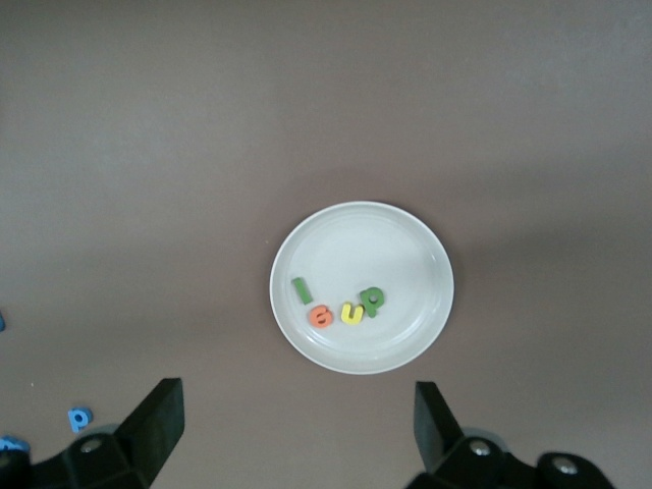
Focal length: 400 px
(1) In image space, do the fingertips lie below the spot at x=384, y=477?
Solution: no
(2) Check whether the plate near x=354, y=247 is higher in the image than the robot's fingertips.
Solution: yes
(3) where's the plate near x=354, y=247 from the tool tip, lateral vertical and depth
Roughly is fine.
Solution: right: 4cm, up: 3cm, forward: 27cm
